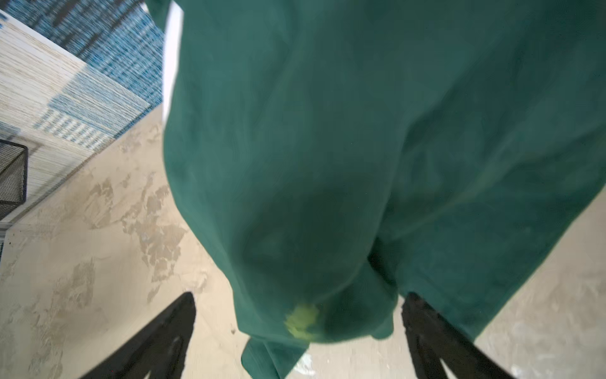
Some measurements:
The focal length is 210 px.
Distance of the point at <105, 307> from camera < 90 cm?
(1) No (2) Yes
2
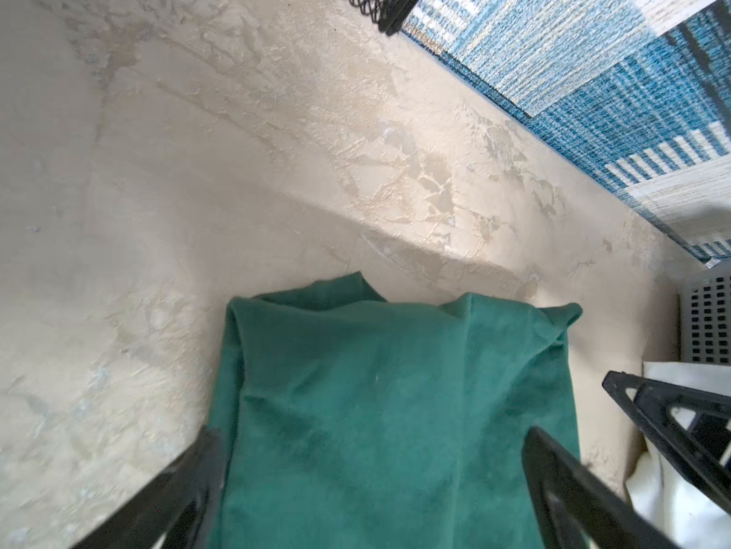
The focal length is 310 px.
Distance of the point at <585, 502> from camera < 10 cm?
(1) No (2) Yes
2
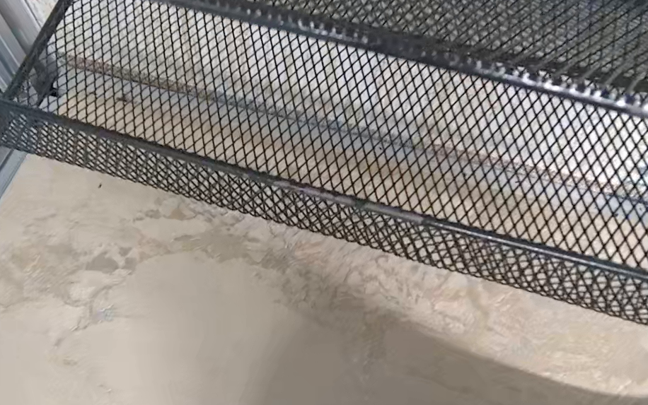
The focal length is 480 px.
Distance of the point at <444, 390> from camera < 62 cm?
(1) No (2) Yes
2
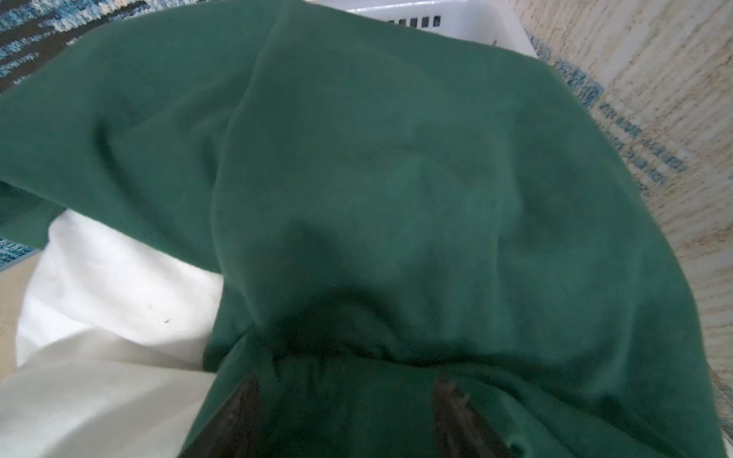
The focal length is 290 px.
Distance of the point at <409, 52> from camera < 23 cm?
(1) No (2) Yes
2
